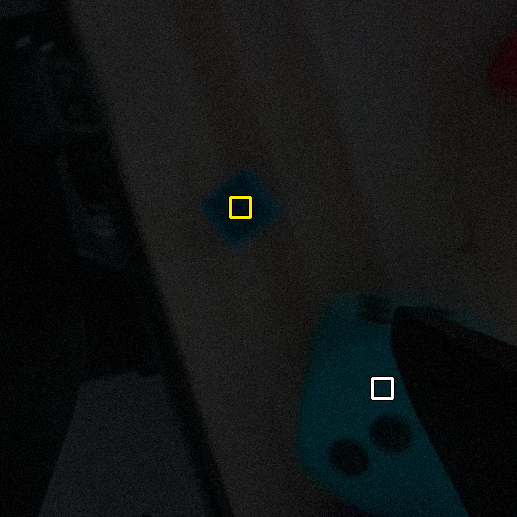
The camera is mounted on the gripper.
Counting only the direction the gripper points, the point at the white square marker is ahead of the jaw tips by 6.2 cm.
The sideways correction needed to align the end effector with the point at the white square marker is 6.1 cm right.
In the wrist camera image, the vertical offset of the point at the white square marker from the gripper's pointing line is 6.0 cm down.
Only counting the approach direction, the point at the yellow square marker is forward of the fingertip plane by 16.1 cm.
